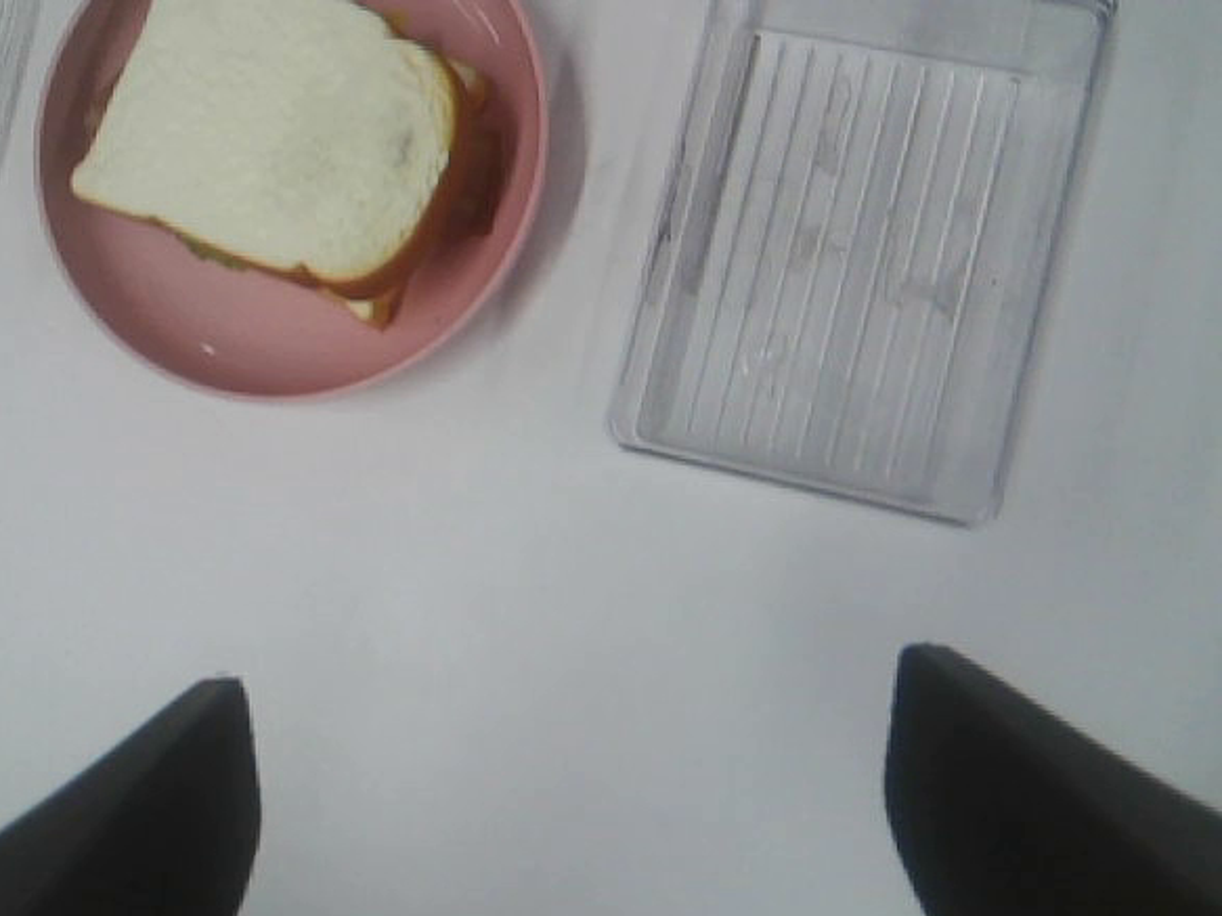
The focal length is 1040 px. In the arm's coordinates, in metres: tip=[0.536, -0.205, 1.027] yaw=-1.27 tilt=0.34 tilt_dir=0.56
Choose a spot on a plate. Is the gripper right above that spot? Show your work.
Plate: at (246, 334)
Going straight down, the gripper lands at: (599, 515)
Gap right in the picture ≈ -0.143 m
Gap up in the picture ≈ 0.072 m
Picture right, in the arm's axes = (cos(yaw), sin(yaw)) = (cos(-1.27), sin(-1.27)) = (0.296, -0.955)
Picture up, in the arm's axes = (-sin(yaw), cos(yaw)) = (0.955, 0.296)
Move = gap right × picture right + gap up × picture up = -0.143 × (0.296, -0.955) + 0.072 × (0.955, 0.296) = (0.026, 0.158) m
New position = tip + move = (0.536, -0.205) + (0.026, 0.158) = (0.562, -0.047) m
Length of the move = √(0.026² + 0.158²) = 0.160 m
Lined up (within 0.02 m)? 0.160 ≥ 0.02, so no
